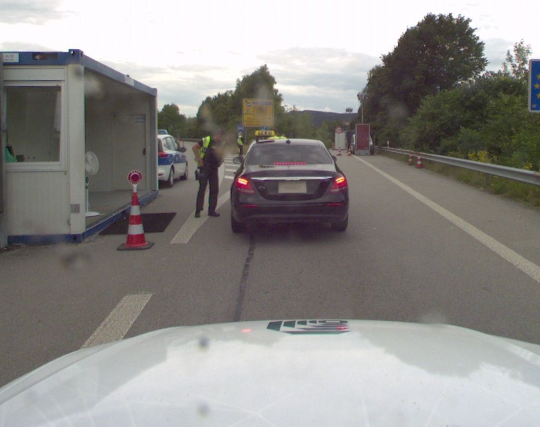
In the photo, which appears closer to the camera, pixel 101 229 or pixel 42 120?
pixel 101 229

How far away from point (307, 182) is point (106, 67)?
4160 millimetres

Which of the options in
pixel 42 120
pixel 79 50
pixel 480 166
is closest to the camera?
pixel 79 50

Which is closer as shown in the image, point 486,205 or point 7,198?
point 7,198

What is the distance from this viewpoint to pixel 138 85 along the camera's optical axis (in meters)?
11.0

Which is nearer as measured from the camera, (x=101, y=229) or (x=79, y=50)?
(x=79, y=50)

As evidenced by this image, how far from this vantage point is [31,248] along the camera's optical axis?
7.41 m

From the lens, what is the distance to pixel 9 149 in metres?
7.54

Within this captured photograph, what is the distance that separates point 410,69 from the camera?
4007 centimetres

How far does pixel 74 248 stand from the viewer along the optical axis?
7.22 meters

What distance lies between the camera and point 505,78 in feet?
77.8

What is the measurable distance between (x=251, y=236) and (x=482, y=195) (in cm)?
774

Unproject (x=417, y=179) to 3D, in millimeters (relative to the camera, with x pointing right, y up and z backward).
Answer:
(5193, 1174, -17054)

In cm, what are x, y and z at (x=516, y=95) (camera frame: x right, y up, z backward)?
(1238, 577, -2343)

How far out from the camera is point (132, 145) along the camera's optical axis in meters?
13.3

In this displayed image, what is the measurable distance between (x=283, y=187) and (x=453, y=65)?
37224 mm

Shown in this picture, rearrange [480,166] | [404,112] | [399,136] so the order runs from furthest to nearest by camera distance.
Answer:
[404,112] → [399,136] → [480,166]

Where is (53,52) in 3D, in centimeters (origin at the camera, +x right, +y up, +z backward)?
(-319, 235, -726)

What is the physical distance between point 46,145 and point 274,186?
7511 mm

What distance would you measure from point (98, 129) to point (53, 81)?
239 inches

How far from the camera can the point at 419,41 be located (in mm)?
39421

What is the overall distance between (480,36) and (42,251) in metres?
42.5

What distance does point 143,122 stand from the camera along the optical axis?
43.4 feet
